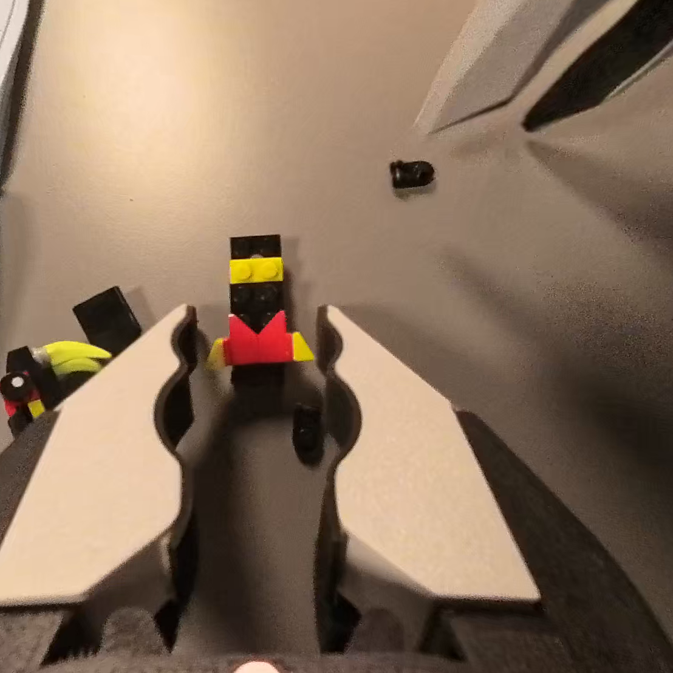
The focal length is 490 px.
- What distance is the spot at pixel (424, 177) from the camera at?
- 17.4 centimetres
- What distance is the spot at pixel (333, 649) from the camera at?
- 12.5 centimetres
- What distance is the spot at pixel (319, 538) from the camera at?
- 12.7 centimetres
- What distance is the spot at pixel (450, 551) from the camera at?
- 7.1 centimetres
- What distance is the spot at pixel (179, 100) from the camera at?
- 18.1 centimetres
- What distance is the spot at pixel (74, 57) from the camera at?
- 18.4 centimetres
